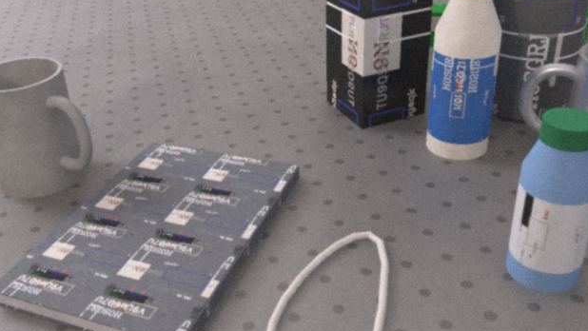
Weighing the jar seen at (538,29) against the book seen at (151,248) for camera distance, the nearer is the book.
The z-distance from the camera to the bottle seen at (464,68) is 20 inches.
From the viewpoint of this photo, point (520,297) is 16 inches away.
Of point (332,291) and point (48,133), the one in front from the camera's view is point (332,291).
